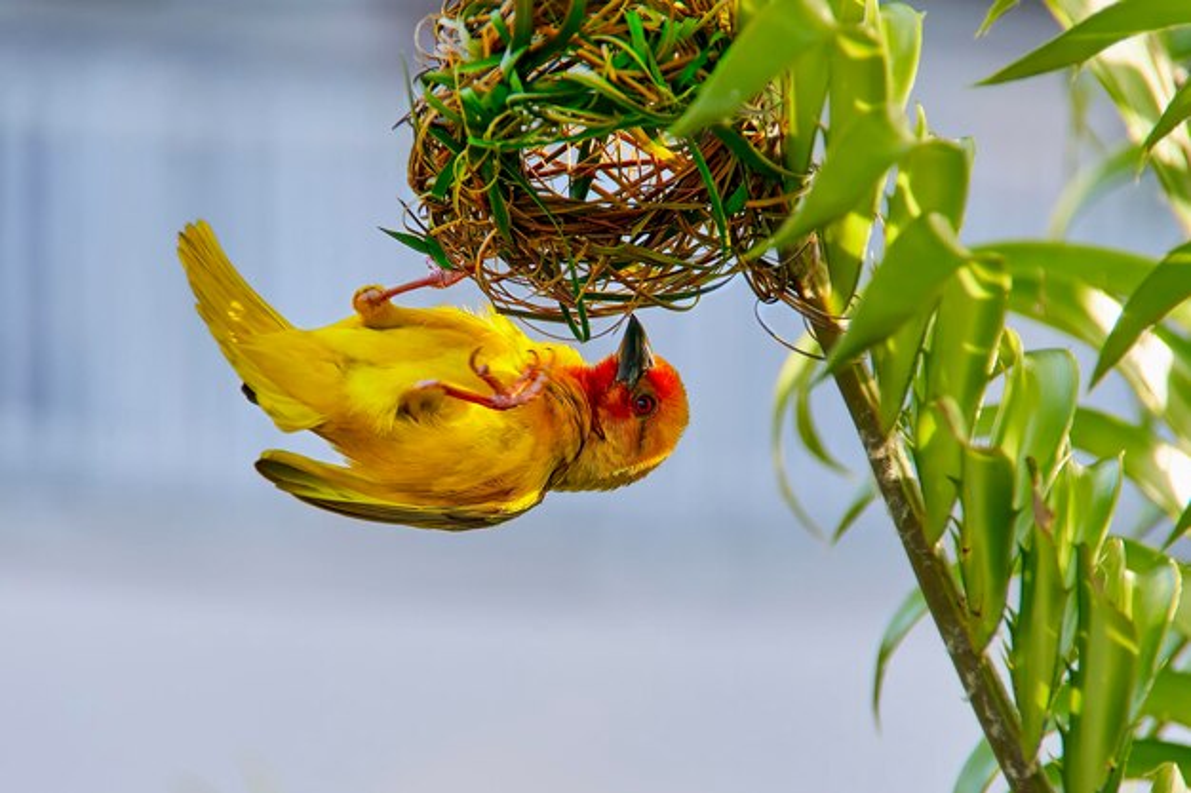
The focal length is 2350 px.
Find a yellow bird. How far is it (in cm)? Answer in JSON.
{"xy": [434, 404], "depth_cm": 62.2}
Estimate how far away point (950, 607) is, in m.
0.543
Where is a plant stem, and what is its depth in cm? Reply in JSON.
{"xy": [935, 571], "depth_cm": 54.3}
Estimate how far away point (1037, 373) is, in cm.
54.9
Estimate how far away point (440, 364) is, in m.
0.615
